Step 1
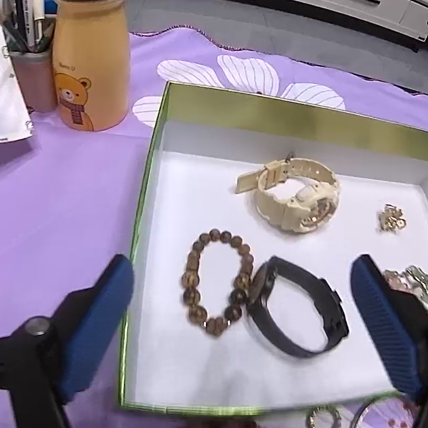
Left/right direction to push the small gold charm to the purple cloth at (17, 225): left.
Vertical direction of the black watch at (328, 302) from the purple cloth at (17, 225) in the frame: down
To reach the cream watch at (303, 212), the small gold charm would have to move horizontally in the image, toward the left.
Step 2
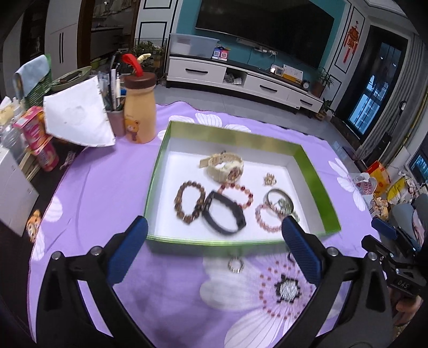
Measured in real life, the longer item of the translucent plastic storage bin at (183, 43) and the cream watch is the translucent plastic storage bin.
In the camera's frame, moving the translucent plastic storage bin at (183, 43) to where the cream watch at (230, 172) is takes 33 cm right, 125 cm down and 99 cm back.
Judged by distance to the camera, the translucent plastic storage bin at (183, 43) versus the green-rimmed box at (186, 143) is farther.
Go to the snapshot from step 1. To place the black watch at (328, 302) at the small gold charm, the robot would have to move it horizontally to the right in the image.
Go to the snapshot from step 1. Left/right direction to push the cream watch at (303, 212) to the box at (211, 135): left.
